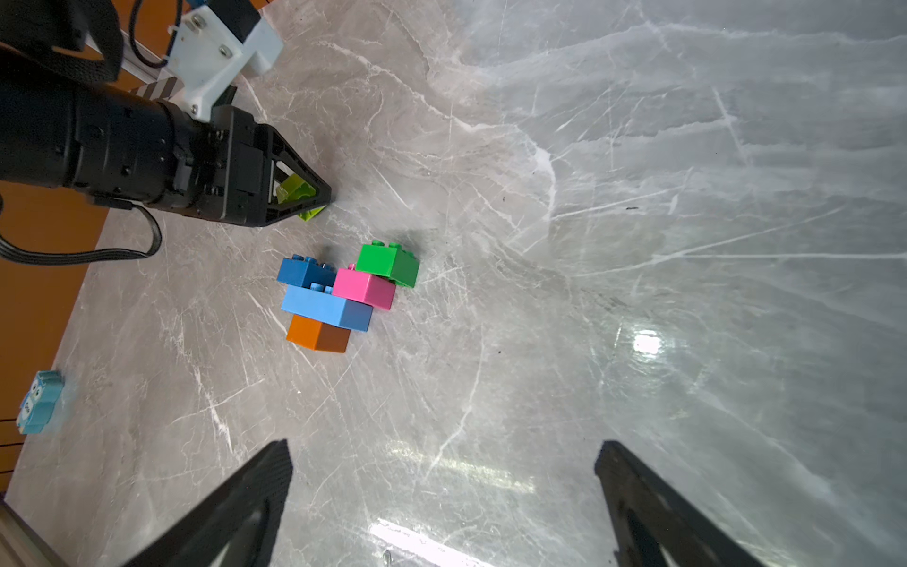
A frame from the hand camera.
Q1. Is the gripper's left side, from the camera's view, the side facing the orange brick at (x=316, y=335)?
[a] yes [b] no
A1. [a] yes

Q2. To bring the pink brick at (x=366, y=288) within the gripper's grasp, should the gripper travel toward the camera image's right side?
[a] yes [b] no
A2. [b] no

